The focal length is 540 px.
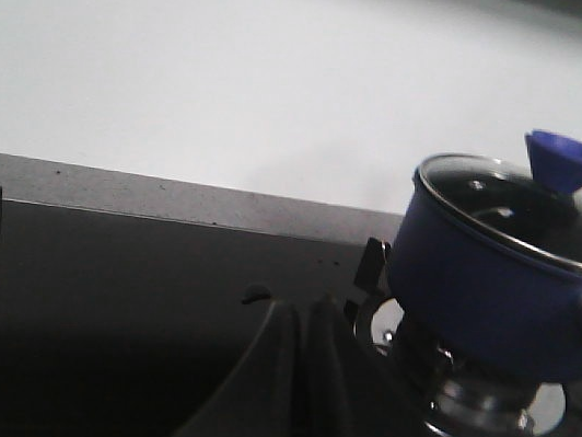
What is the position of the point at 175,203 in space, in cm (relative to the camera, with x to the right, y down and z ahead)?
(-11.8, -1.6, 55.7)

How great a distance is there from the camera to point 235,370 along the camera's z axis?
0.09 meters

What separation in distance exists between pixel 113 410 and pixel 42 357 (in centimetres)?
6.2

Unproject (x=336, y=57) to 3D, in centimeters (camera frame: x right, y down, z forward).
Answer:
(4.8, -16.8, 55.6)

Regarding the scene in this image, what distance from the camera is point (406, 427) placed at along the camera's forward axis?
0.07m

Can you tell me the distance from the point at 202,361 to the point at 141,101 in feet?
0.95

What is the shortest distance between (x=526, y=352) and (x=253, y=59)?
372 mm

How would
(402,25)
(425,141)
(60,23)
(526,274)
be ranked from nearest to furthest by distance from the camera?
(526,274) < (60,23) < (402,25) < (425,141)

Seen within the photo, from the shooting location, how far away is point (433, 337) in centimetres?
37.2

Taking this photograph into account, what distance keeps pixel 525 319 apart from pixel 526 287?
0.02 m

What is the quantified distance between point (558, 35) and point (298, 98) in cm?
29.8

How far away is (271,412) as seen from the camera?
0.244 ft

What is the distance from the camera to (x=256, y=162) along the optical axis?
23.82 inches

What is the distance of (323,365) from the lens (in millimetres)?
90

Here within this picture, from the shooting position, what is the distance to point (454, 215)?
0.32m

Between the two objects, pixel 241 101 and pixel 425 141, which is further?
pixel 425 141

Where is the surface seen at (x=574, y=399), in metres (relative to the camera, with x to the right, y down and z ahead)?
(0.212, 0.134, 0.410)

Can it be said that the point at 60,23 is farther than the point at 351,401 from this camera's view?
Yes

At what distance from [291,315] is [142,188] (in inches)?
19.21

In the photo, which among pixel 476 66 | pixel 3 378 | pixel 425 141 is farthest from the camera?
pixel 425 141

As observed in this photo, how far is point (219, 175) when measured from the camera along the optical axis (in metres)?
0.61

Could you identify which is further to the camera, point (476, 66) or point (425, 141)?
point (425, 141)

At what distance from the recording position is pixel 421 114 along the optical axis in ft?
1.99
